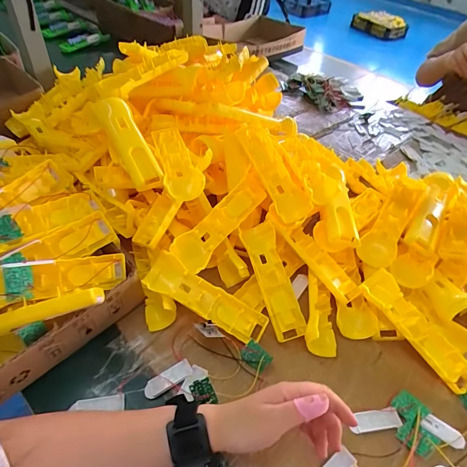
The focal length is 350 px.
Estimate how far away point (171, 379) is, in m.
0.407
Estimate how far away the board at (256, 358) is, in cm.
43.1
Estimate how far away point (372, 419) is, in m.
0.393
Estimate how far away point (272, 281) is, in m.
0.468
